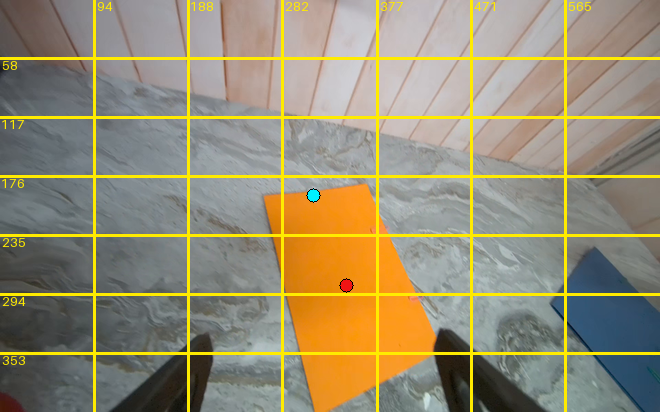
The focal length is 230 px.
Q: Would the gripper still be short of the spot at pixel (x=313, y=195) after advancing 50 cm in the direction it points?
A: no
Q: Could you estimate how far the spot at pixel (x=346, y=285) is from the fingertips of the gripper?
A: 16.3 cm
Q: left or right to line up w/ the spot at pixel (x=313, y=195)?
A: left
